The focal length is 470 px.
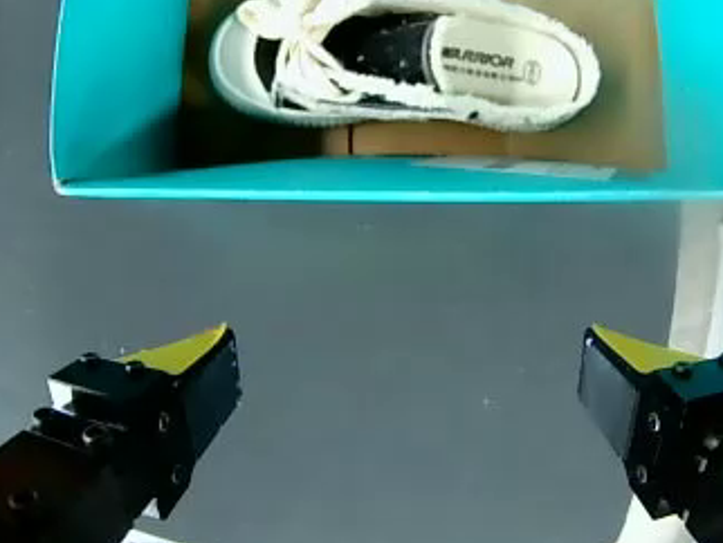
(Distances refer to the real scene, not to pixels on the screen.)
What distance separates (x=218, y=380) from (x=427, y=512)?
36.8 centimetres

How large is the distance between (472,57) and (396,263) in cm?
15.9

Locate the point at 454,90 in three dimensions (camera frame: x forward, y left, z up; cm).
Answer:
(29.1, -6.1, 11.8)

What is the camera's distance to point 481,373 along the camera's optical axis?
1.211ft

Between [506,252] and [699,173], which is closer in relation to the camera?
[699,173]

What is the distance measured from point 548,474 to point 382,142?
0.33m

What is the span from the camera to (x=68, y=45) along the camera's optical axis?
0.645 feet

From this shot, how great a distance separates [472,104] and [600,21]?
0.17 m

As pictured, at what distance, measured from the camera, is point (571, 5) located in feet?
0.95

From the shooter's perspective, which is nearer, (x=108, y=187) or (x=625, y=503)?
(x=108, y=187)

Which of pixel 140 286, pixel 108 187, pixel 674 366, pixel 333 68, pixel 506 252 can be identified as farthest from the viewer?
pixel 140 286

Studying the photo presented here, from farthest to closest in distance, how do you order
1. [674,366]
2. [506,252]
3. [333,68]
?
[506,252], [333,68], [674,366]

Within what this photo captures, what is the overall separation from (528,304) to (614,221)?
0.09 metres

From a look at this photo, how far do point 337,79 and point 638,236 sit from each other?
26.5 cm

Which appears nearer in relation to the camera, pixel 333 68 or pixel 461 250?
pixel 333 68

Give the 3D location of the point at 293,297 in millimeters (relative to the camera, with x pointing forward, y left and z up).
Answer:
(369, 53, -21)

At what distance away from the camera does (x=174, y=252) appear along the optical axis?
1.226 ft

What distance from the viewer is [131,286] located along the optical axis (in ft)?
1.26

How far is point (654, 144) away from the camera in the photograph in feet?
1.00

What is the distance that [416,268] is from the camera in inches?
13.95

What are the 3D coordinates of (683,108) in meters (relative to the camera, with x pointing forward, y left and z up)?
(0.271, -0.234, 0.109)

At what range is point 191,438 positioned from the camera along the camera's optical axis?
98 millimetres

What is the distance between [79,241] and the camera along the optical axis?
1.257 feet
